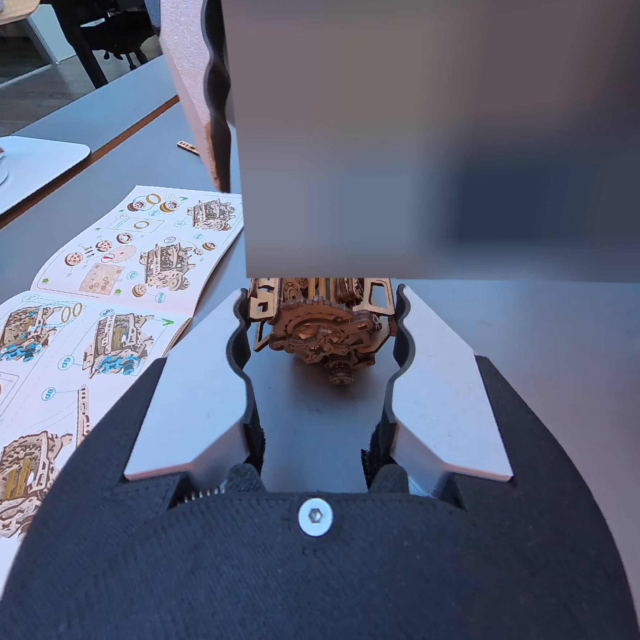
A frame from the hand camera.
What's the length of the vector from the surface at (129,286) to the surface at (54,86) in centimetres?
426.4
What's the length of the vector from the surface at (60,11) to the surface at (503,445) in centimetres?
284.6
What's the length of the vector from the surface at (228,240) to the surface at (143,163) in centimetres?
19.7
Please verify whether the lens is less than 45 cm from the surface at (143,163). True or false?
True.
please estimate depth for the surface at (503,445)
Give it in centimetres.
6.5
